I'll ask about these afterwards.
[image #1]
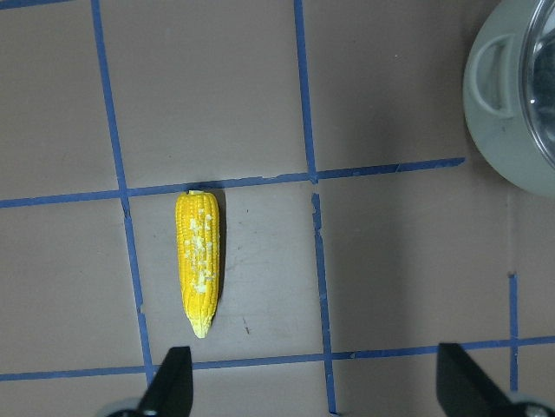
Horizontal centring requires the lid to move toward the left.
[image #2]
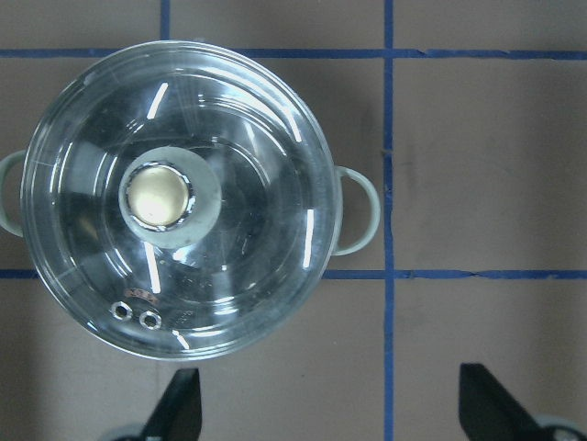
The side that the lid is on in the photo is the left.
